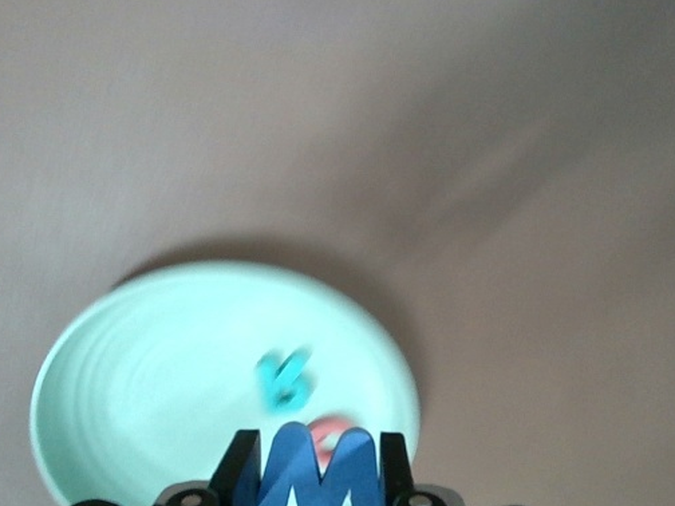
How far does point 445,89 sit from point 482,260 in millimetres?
90

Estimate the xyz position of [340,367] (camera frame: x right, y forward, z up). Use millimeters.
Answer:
(2, 282, -63)

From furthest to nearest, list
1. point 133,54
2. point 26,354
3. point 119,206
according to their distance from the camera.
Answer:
point 26,354 > point 119,206 > point 133,54

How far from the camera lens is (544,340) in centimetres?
29.2

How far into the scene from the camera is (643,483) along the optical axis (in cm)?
33.3

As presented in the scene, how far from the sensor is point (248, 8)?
0.754ft

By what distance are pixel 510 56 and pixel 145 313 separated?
0.710ft

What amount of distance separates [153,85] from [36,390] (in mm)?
157

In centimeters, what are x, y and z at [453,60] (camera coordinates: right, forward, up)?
(5.3, 24.1, 8.8)

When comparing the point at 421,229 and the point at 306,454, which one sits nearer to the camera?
the point at 306,454

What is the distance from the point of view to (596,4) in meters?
0.238

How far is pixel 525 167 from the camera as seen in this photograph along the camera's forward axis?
0.259 metres

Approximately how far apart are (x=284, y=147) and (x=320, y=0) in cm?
6.5

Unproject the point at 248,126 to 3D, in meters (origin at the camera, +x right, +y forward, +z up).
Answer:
(-0.041, 0.245, 0.058)

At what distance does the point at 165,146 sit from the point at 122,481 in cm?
19.4

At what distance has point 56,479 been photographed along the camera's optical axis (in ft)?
0.894

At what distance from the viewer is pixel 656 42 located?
0.245m

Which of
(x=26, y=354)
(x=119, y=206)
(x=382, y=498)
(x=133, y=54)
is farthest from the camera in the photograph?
(x=26, y=354)

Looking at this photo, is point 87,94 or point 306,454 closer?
point 306,454

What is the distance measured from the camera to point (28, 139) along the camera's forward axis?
241 millimetres

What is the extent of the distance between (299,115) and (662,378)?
26.5 cm

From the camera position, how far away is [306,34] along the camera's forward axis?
234mm
